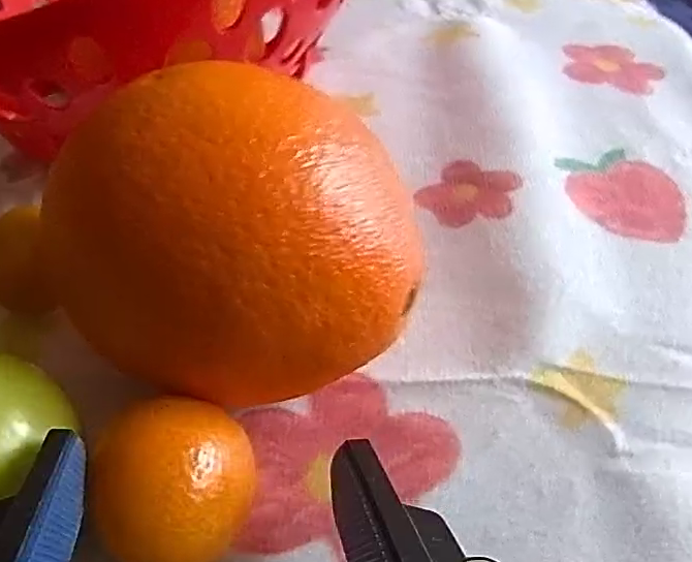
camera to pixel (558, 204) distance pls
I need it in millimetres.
The depth is 206 mm.
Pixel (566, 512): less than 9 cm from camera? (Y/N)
N.
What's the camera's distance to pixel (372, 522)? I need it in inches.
Close to 3.6 in.
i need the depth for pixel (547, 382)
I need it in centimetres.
15.7 cm, roughly.
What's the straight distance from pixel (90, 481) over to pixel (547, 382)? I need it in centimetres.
Looks like 11.1 cm.
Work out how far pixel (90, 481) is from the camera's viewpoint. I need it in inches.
Close to 4.4 in.
